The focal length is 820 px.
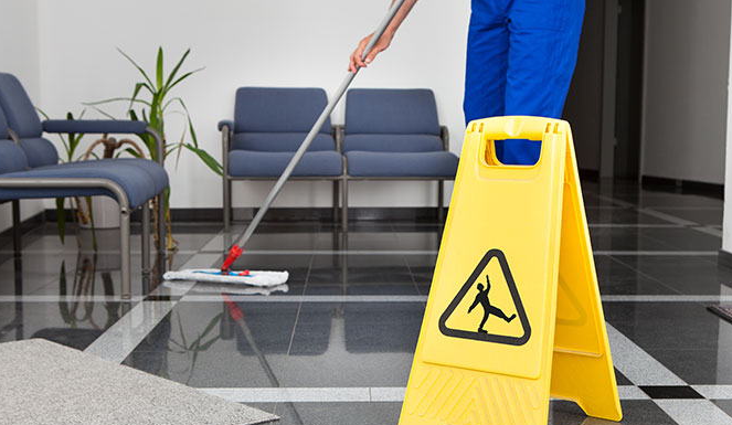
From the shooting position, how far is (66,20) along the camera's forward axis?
4.88 meters

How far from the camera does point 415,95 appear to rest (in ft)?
16.4

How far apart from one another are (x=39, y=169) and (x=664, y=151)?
6.51 m

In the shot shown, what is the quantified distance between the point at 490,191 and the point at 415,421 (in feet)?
1.43

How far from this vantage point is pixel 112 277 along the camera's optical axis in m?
3.12

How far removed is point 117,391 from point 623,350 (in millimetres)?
1229

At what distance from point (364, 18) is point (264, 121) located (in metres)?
0.91

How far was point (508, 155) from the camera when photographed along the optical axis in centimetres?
182

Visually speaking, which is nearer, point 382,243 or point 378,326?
point 378,326

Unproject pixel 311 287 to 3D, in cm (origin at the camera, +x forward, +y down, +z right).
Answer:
(291, 27, -19)

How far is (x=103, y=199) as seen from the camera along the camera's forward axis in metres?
4.52

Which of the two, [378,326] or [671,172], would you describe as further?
[671,172]

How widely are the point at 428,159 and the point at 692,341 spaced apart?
2.48m

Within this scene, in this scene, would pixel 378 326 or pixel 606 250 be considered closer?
pixel 378 326

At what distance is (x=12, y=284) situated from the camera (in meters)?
2.96

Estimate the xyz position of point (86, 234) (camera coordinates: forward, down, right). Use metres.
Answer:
(4.35, 0.12, -1.48)

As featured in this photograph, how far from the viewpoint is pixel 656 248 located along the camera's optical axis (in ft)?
12.5

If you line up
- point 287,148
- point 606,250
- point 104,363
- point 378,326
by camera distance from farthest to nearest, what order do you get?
point 287,148
point 606,250
point 378,326
point 104,363

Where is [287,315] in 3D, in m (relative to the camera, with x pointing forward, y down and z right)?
(2.47, 0.31, -0.24)

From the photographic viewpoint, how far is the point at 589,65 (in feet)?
31.4

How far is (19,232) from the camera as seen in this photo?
371cm

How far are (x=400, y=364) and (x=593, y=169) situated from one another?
789 centimetres

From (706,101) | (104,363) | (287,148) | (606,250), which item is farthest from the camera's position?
(706,101)
